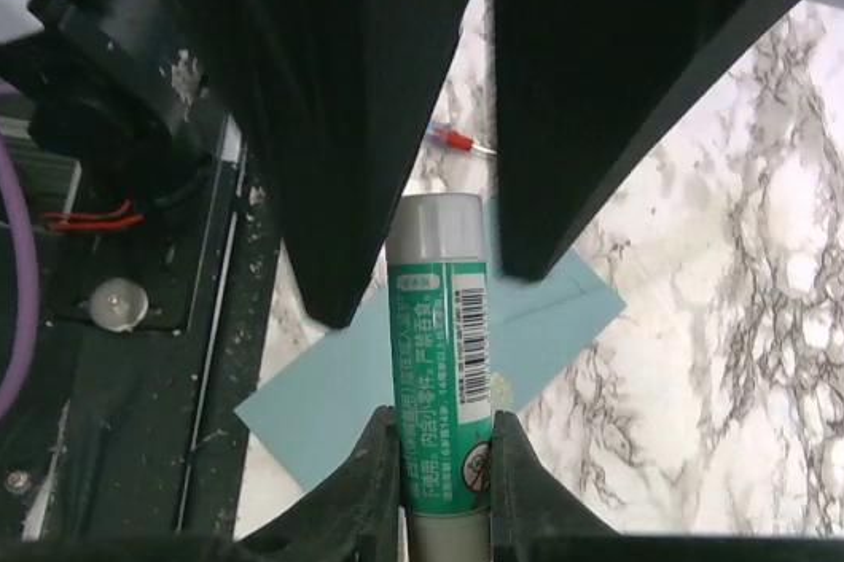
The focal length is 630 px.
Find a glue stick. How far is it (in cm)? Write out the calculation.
Pixel: (437, 234)
Endpoints: (395, 392), (487, 387)
Span in the image = √((487 − 395)² + (392 − 387)²) = 92 px
Real span ≈ 1.7 cm
Depth = focal length × real span / span in the image = 630 × 1.7 / 92 = 11.6 cm
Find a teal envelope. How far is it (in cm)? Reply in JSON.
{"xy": [309, 414], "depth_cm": 34.9}
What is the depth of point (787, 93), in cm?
48.2
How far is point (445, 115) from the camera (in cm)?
41.8
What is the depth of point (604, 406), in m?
0.385
